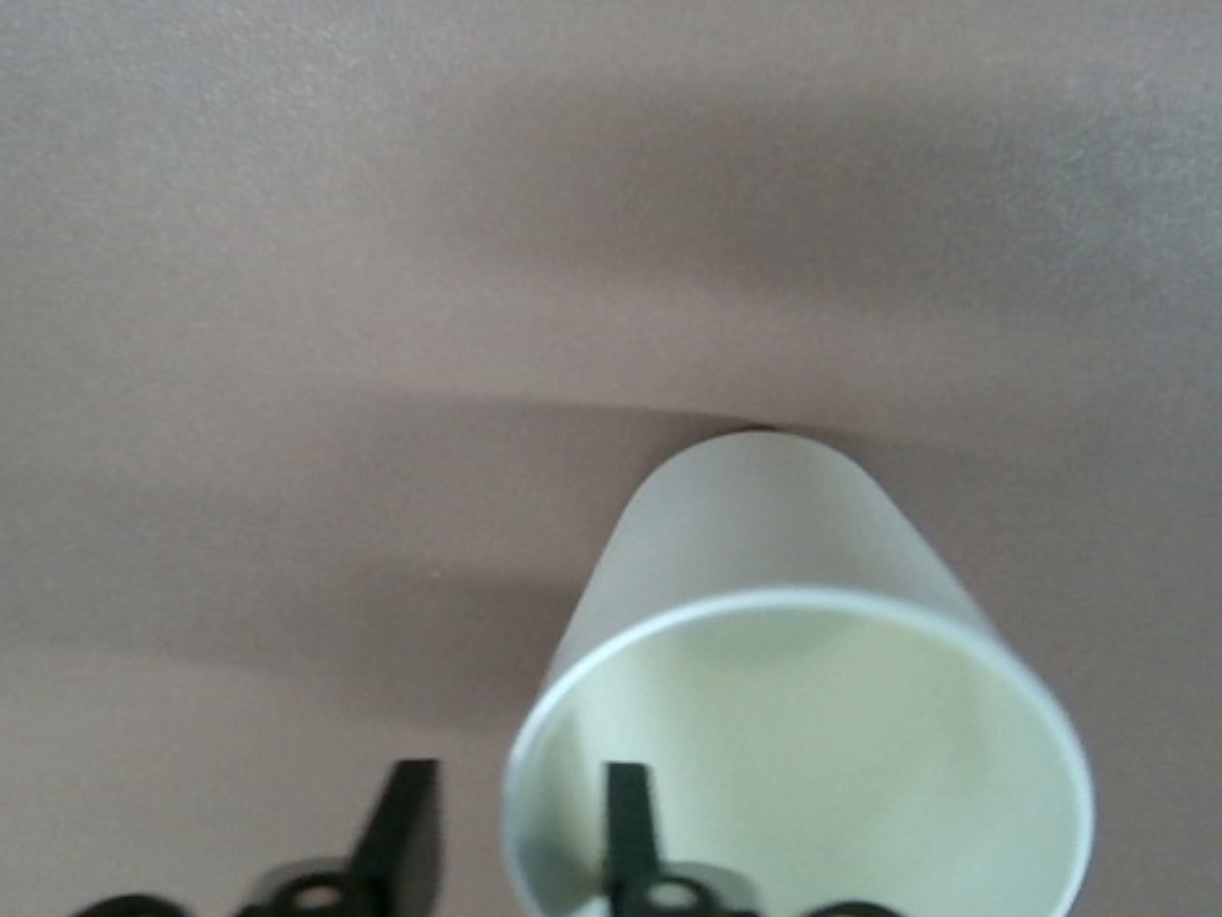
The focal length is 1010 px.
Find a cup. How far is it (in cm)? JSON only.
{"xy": [845, 738], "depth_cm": 18.0}
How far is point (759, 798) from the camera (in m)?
0.174
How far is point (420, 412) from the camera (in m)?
0.201
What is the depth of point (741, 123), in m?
0.183
